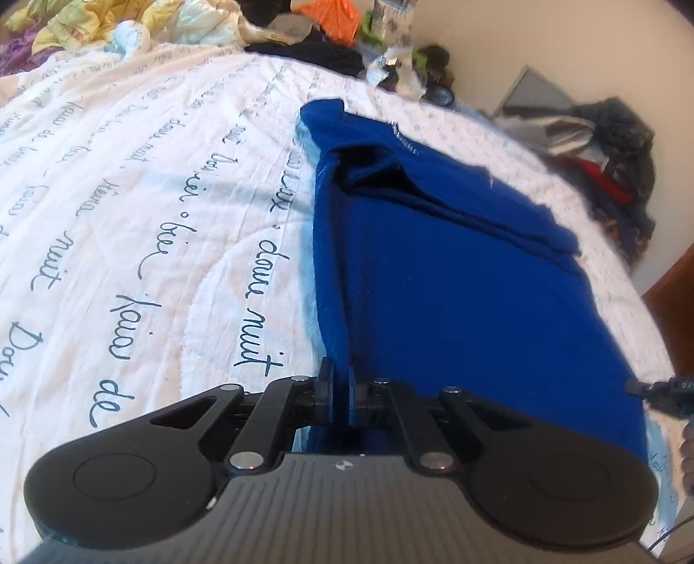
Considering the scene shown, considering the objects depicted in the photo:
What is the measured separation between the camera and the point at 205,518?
41 mm

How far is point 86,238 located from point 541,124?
1.867 meters

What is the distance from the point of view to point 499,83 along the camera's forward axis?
200.2 cm

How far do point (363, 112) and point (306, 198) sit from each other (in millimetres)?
304

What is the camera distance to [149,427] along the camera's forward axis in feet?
0.208

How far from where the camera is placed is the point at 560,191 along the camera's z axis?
720mm

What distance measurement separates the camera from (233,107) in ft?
1.047

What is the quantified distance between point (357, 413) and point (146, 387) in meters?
0.096

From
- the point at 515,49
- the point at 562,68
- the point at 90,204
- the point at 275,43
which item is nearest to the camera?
the point at 90,204

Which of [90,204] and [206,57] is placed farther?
[206,57]

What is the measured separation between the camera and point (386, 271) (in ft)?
0.731

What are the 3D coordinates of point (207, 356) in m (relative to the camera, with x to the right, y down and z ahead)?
(-0.065, 0.032, 0.144)

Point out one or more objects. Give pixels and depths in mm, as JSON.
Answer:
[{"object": "white bedspread", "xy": [129, 217], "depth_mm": 173}, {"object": "orange bag", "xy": [328, 18], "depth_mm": 1076}]

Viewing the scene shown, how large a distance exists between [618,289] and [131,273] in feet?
2.467

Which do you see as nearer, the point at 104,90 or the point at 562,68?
the point at 104,90

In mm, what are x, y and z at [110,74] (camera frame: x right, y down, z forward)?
(-299, -279, 263)

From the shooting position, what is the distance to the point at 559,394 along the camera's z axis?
21.4 cm

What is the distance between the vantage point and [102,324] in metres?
0.128
